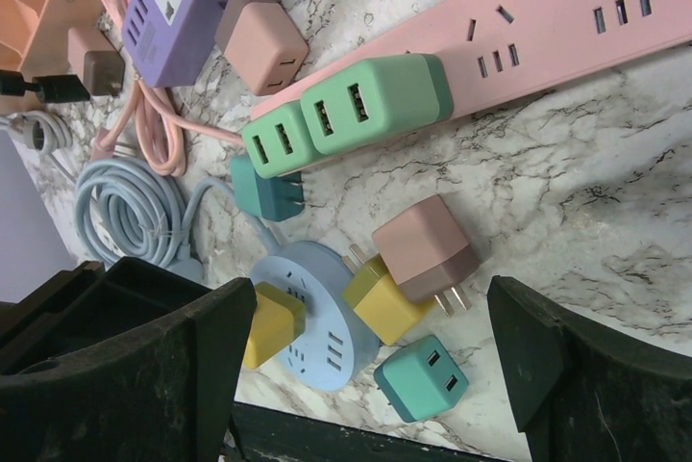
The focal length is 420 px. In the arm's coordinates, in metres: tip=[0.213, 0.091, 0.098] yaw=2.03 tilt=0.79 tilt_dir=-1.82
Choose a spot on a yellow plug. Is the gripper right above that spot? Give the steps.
Yellow plug: at (375, 298)
Going straight down, the gripper lands at: (480, 216)
Error right in the image ≈ -0.049 m
Error up in the image ≈ -0.054 m
Image right, in the arm's axes = (cos(yaw), sin(yaw)) = (cos(2.03), sin(2.03)) = (-0.443, 0.896)
Image up, in the arm's axes = (-sin(yaw), cos(yaw)) = (-0.896, -0.443)
Move = error right × image right + error up × image up = -0.049 × (-0.443, 0.896) + (-0.054) × (-0.896, -0.443) = (0.070, -0.020) m
Target = tip + move = (0.213, 0.091) + (0.070, -0.020) = (0.283, 0.071) m
Length of the move = √(0.070² + (-0.020)²) = 0.073 m
Lined up (within 0.02 m)? 0.073 ≥ 0.02, so no
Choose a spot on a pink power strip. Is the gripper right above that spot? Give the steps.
Pink power strip: at (514, 47)
Going straight down, the gripper lands at: (480, 216)
Error right in the image ≈ 0.020 m
Error up in the image ≈ 0.078 m
Image right, in the arm's axes = (cos(yaw), sin(yaw)) = (cos(2.03), sin(2.03)) = (-0.443, 0.896)
Image up, in the arm's axes = (-sin(yaw), cos(yaw)) = (-0.896, -0.443)
Move = error right × image right + error up × image up = 0.020 × (-0.443, 0.896) + 0.078 × (-0.896, -0.443) = (-0.079, -0.017) m
Target = tip + move = (0.213, 0.091) + (-0.079, -0.017) = (0.134, 0.074) m
Length of the move = √((-0.079)² + (-0.017)²) = 0.081 m
Lined up (within 0.02 m)? 0.081 ≥ 0.02, so no
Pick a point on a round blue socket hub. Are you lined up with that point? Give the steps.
Round blue socket hub: at (335, 346)
Going straight down, the gripper lands at: (480, 216)
Error right in the image ≈ -0.084 m
Error up in the image ≈ -0.104 m
Image right, in the arm's axes = (cos(yaw), sin(yaw)) = (cos(2.03), sin(2.03)) = (-0.443, 0.896)
Image up, in the arm's axes = (-sin(yaw), cos(yaw)) = (-0.896, -0.443)
Move = error right × image right + error up × image up = -0.084 × (-0.443, 0.896) + (-0.104) × (-0.896, -0.443) = (0.130, -0.029) m
Target = tip + move = (0.213, 0.091) + (0.130, -0.029) = (0.343, 0.062) m
Length of the move = √(0.130² + (-0.029)²) = 0.133 m
Lined up (within 0.02 m)? 0.133 ≥ 0.02, so no
